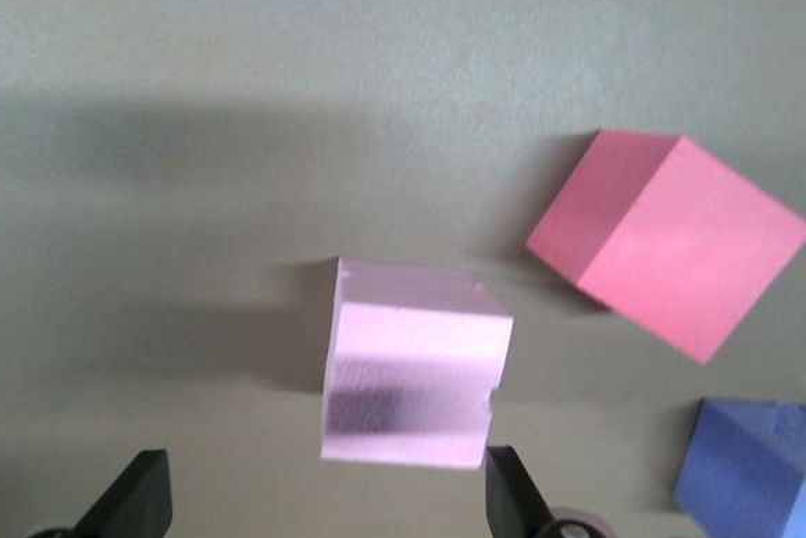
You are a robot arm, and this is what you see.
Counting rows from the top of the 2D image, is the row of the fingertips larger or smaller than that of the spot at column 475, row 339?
Larger.

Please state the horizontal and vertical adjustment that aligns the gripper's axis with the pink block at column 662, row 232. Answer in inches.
Right by 4.4 inches, then up by 2.6 inches.

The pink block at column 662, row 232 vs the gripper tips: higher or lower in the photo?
Higher.

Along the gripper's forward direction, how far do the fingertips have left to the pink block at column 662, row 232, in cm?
2.5 centimetres.

